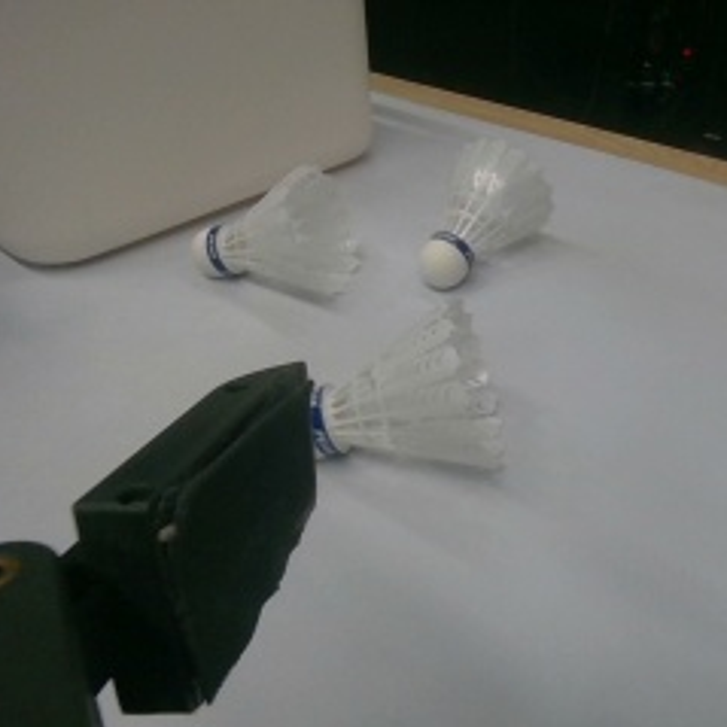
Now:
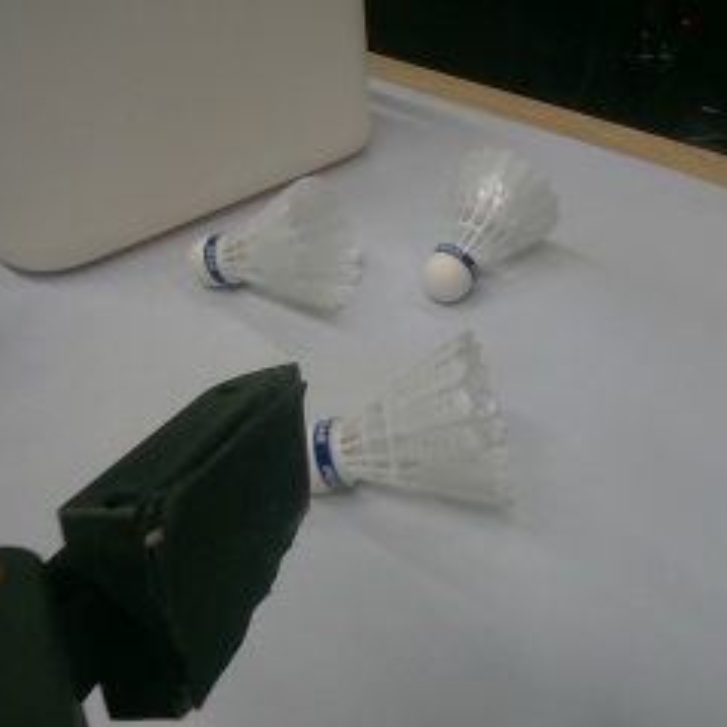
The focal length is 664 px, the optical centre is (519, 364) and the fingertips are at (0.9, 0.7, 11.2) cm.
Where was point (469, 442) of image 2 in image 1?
[458, 398]
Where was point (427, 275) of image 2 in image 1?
[423, 261]
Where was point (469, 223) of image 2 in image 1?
[464, 211]
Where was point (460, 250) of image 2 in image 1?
[455, 237]
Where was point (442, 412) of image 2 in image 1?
[430, 370]
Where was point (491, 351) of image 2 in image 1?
[483, 327]
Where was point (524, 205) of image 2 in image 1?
[518, 194]
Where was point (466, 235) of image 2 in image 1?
[461, 223]
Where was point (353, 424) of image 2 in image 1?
[344, 389]
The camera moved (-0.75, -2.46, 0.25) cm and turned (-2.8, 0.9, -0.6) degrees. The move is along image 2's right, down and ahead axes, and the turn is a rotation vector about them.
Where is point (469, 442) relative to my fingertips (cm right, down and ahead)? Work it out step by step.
In image 1: (458, 398)
Lens distortion: small
With the camera's turn undone = (458, 398) rotated by (2.8, -0.9, 0.6) degrees = (447, 365)
Parallax in y = 365 - 442 = -77 px
Pixels from centre = 365 - 364 = 1 px
Depth = (focal length * move down - pixels from centre * move ahead) / parallax = (664 * (-2.46) - 1 * 0.25) / (-77) = (-1633.44 - 0.25) / (-77) = -1633.69 / (-77) = 21.2 cm
Right of the camera = (x - centre x) * depth / focal length = (469 - 519) * 21.2 / 664 = -1.6 cm
Down from the camera = (y - centre y) * depth / focal length = (442 - 364) * 21.2 / 664 = 2.5 cm
From the fingertips = (right, down, depth) - fingertips = (-1.6, 2.5, 21.2) - (0.9, 0.7, 11.2) = (-2.5, 1.8, 10.0) cm
Would closing now pinch that exact spot? no
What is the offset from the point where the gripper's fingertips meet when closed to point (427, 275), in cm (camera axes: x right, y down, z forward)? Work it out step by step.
In image 1: (423, 261)
Lens distortion: small
With the camera's turn undone = (423, 261) rotated by (2.8, -0.9, 0.6) degrees = (413, 226)
Parallax in y = 226 - 275 = -49 px
Pixels from centre = 226 - 364 = -138 px
Depth = (focal length * move down - pixels from centre * move ahead) / parallax = (664 * (-2.46) - (-138) * 0.25) / (-49) = (-1633.44 - (-34.5)) / (-49) = -1598.94 / (-49) = 32.6 cm
Right of the camera = (x - centre x) * depth / focal length = (427 - 519) * 32.6 / 664 = -4.5 cm
Down from the camera = (y - centre y) * depth / focal length = (275 - 364) * 32.6 / 664 = -4.4 cm
From the fingertips = (right, down, depth) - fingertips = (-4.5, -4.4, 32.6) - (0.9, 0.7, 11.2) = (-5.4, -5.1, 21.4) cm
Would closing now pinch that exact spot? no
